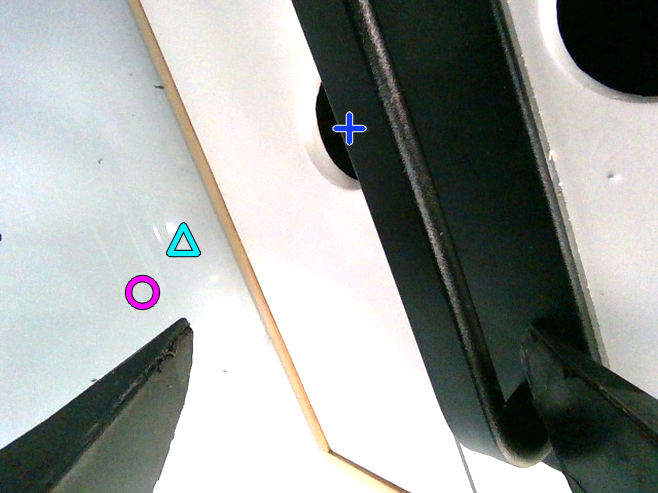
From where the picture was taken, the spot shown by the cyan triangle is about 0.20 m away.
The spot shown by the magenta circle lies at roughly 0.19 m from the camera.
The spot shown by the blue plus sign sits 0.08 m from the camera.
